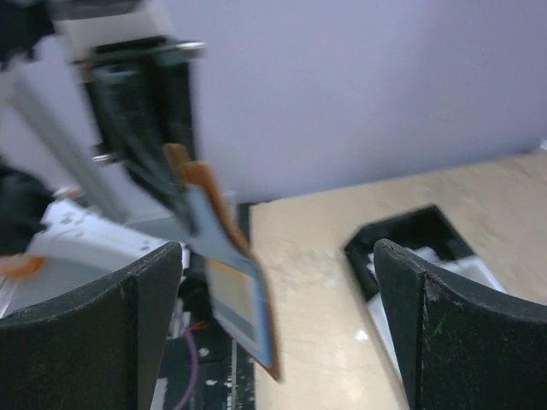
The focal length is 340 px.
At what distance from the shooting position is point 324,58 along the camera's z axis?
596mm

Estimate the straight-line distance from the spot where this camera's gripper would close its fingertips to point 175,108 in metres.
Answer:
0.125

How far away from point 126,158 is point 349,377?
0.448m

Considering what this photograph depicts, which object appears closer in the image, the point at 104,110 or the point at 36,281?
the point at 104,110

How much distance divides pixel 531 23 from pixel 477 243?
39.9 centimetres

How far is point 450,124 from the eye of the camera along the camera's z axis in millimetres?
716

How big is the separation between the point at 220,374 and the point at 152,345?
48.4cm

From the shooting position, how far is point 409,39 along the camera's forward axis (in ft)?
1.918

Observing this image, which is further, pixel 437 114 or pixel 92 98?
pixel 437 114

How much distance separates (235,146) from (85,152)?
313 mm

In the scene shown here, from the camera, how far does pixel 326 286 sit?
2.018 ft

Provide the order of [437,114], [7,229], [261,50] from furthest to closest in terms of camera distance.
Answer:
1. [437,114]
2. [261,50]
3. [7,229]

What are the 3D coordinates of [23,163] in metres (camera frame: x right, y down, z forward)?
(-0.529, -0.095, 0.686)

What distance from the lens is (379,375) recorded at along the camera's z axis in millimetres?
499

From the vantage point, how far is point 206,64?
588 mm

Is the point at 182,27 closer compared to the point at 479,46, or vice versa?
the point at 182,27

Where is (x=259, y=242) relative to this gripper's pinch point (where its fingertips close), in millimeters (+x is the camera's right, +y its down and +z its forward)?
(-41, 54, 566)

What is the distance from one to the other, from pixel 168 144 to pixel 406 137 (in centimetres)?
62.3

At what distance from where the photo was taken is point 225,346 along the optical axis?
569mm

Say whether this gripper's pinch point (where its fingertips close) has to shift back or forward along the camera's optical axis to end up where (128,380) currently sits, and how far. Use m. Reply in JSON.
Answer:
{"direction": "back", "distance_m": 0.052}

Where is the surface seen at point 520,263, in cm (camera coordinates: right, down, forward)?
(41.7, 9.3, 57.2)

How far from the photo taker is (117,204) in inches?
31.64

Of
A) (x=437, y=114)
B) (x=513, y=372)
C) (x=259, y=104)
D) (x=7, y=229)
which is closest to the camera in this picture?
(x=513, y=372)

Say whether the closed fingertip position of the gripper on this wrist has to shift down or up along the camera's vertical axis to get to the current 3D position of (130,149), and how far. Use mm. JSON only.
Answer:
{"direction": "up", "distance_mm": 57}

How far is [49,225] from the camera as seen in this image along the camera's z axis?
400mm

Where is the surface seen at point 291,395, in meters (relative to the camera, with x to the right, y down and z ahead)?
(0.018, 0.282, 0.504)

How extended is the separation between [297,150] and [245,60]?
0.722 feet
